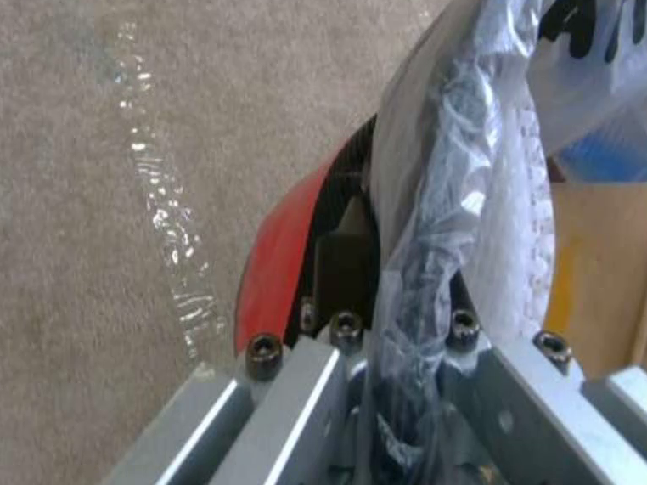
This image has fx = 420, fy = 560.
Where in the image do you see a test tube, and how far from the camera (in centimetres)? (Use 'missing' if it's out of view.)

missing

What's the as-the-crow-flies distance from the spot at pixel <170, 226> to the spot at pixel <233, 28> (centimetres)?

25.5 cm.

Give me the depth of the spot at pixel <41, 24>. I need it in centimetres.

47.0 cm.

